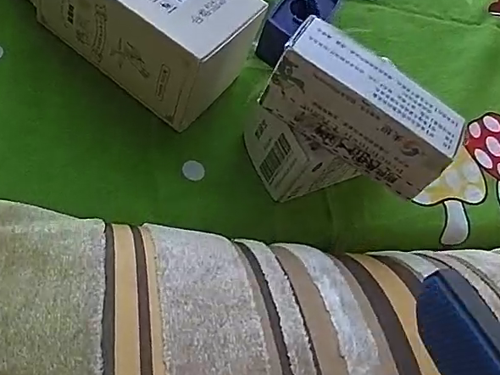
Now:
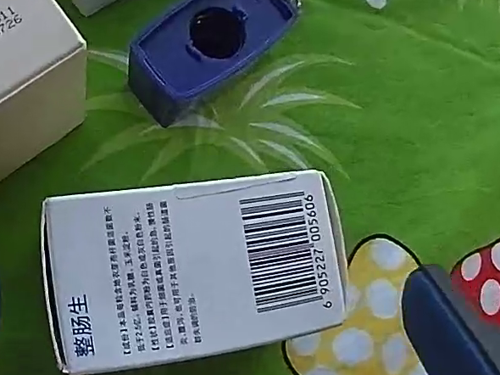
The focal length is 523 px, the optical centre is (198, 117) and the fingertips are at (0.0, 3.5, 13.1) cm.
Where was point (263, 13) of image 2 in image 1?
[323, 1]
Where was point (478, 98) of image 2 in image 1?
[447, 41]
